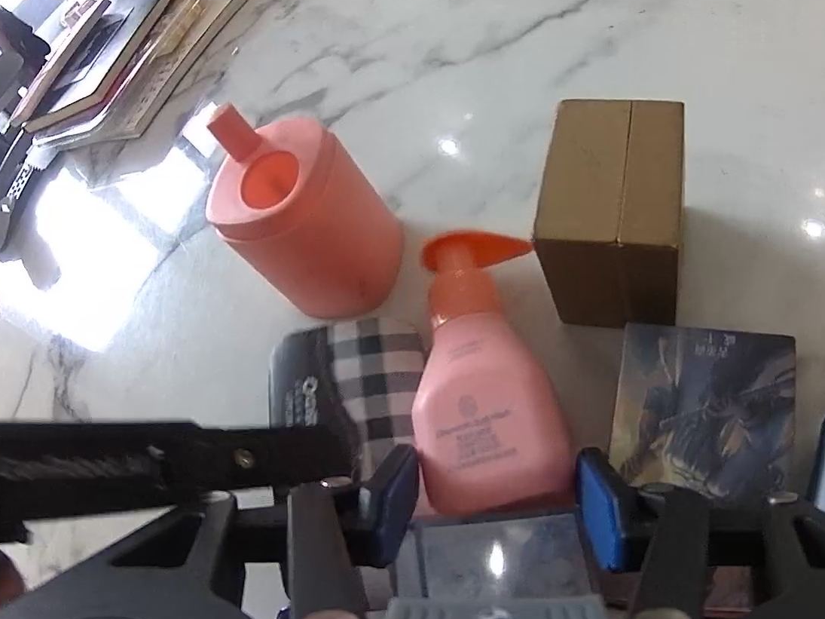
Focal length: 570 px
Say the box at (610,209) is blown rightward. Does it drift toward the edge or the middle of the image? The edge.
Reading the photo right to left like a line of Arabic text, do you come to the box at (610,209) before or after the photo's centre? Before.
